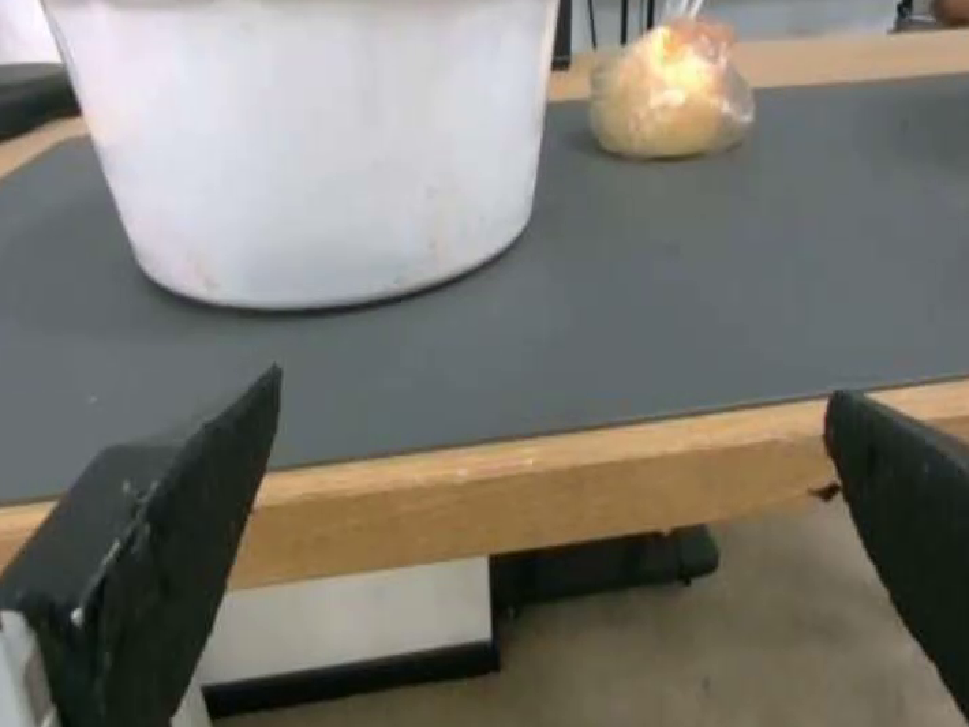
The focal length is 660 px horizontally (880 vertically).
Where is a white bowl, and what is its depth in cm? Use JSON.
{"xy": [320, 139], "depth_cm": 24.4}
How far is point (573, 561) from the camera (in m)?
1.281
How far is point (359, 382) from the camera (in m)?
0.246
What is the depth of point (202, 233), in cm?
25.9
